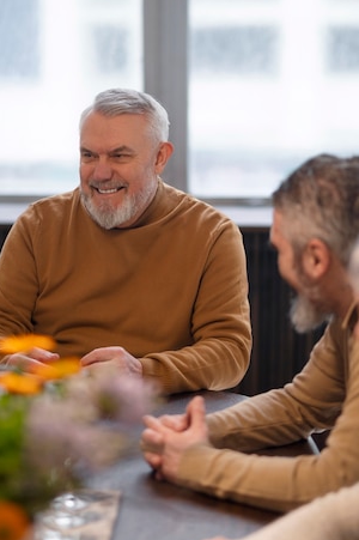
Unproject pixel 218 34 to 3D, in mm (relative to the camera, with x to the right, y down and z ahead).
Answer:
(149, -900, 4017)

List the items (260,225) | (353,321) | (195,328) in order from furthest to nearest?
(260,225) → (195,328) → (353,321)

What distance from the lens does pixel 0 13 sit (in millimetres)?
4054

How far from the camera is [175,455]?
5.95ft

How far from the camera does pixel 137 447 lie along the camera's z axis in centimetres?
188

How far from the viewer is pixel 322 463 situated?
1.68m

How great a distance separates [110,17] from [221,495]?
2.69 m

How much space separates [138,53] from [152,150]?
126 centimetres

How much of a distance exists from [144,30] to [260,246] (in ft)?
3.10

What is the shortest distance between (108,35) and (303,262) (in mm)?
2484

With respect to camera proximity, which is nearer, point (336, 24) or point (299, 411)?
point (299, 411)

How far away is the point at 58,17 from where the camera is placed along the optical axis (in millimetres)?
4044

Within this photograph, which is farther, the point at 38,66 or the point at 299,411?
the point at 38,66

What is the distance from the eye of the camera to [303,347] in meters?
3.92

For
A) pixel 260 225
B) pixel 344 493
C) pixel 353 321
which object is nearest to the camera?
pixel 344 493

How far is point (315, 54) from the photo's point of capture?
3995 millimetres

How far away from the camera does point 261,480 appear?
1.70 m

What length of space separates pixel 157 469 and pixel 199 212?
3.79 feet

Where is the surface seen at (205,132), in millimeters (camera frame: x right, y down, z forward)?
(100, -534, 4083)

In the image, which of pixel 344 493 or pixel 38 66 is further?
pixel 38 66

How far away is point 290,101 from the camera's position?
4040mm

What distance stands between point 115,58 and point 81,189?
1.34m

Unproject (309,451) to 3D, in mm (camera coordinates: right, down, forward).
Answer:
(250, 351, 2022)
